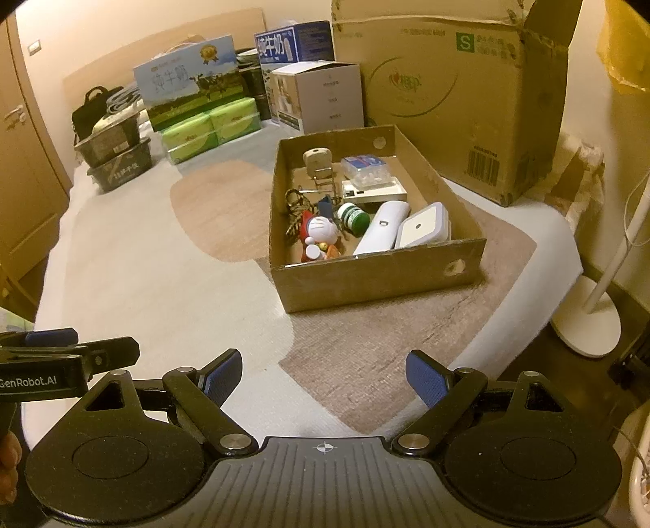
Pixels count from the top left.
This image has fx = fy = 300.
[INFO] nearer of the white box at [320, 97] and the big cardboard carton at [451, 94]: The big cardboard carton
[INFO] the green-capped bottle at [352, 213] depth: 371 mm
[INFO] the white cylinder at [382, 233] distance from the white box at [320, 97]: 302 mm
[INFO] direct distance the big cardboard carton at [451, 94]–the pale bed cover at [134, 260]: 551 mm
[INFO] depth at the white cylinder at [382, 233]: 360 mm
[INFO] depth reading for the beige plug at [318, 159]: 469 mm
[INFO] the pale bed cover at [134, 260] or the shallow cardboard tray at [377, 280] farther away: The pale bed cover
